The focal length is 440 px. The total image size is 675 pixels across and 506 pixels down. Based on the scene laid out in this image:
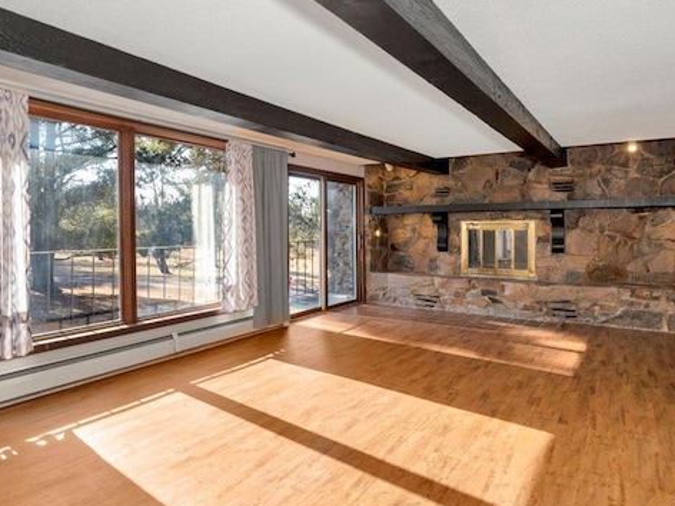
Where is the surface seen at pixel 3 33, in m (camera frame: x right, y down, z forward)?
(-1.53, -1.02, 2.15)

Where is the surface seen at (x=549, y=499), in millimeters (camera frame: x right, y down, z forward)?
(1012, 1167, 2062)

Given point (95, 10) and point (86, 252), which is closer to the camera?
point (95, 10)

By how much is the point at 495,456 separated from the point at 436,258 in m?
4.86

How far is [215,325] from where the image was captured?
506 cm

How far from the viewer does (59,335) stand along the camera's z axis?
392 cm

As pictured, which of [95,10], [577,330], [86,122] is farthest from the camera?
[577,330]

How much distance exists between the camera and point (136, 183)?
4.38 metres

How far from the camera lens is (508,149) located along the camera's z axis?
5.64 m

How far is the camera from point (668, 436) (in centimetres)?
256

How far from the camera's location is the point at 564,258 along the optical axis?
19.6 ft

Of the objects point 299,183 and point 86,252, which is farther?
point 299,183

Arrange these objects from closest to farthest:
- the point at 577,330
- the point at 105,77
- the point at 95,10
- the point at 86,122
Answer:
the point at 95,10, the point at 105,77, the point at 86,122, the point at 577,330

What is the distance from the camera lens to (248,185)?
5.16m

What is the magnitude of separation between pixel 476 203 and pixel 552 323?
79.4 inches

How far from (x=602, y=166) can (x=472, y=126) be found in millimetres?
2558

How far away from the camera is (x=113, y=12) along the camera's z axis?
2114mm

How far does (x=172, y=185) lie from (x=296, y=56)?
2619 mm

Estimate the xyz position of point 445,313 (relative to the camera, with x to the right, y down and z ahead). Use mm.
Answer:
(1608, 888, 6431)

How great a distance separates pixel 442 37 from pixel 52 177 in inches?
133

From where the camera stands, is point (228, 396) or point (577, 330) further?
point (577, 330)

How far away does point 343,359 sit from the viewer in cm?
439

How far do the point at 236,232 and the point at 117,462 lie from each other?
281 cm
